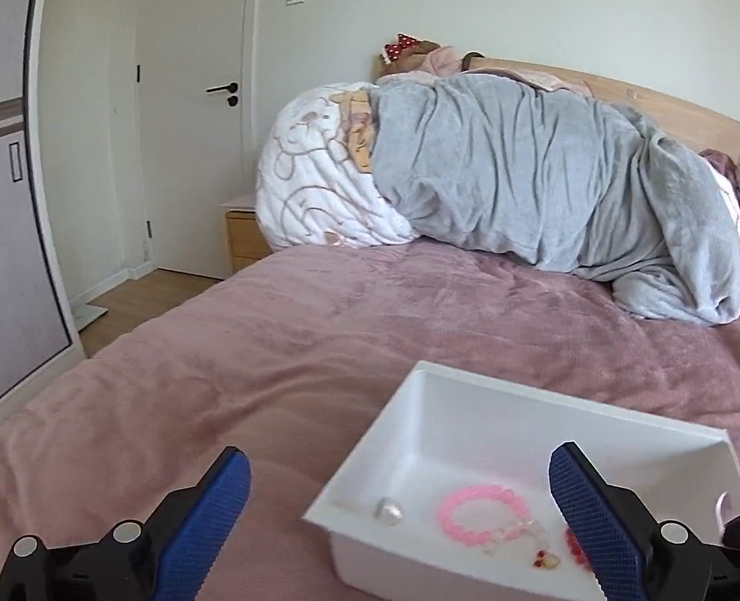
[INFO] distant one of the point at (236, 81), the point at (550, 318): The point at (236, 81).
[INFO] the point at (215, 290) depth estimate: 0.599 meters.
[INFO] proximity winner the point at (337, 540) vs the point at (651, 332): The point at (337, 540).
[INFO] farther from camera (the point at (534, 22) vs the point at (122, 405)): The point at (534, 22).
